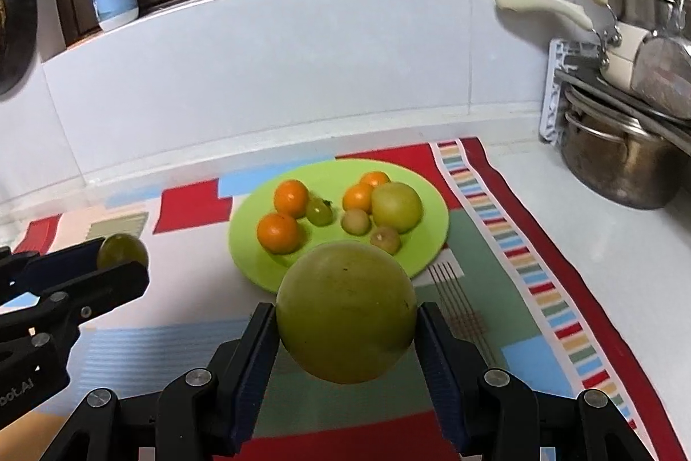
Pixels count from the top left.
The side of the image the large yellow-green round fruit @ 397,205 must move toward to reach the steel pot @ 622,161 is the right.
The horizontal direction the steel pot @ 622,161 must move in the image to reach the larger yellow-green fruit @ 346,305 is left.
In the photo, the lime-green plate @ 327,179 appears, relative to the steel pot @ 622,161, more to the left.
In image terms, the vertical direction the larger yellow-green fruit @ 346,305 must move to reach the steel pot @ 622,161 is up.
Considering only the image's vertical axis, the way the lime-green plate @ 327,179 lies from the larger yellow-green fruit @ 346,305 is up.
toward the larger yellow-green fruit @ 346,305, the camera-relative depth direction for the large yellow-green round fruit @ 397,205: closer
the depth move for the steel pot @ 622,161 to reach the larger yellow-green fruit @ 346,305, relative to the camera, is closer
